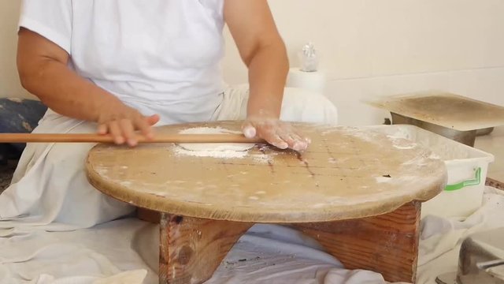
1. dist the white container at (x=457, y=170) to the flattened dough at (x=213, y=144)? Roughly is fine. Write numbers in words.
Eighty centimetres
2. Which is nearer to the camera, would you say: the point at (x=376, y=206) or the white container?
The point at (x=376, y=206)
3. If I'm looking through this camera, how far away is the round wooden board? Roughly is fine. Write numbers in words.
One hundred ninety-one centimetres
4. How much is the distance from the round wooden board at (x=272, y=178) to the point at (x=485, y=221)? Roughly is fine. Write numbers in words.
Eighty-six centimetres
5. What is the distance between the point at (x=87, y=41) and the point at (x=468, y=192), measured point to point? Roughly is fine. Write numbers in words.
One hundred ten centimetres
6. Find the distance between the flattened dough and the camera. Roughly is fine. Write numbers in words.
Two hundred seven centimetres
7. At what distance from the camera does the point at (x=468, y=192) appear? Roughly is fine. Write numbers in words.
Two hundred sixty-one centimetres
8. distance camera the point at (x=87, y=41)
Roughly is fine. Write numbers in words.
Two hundred thirty centimetres
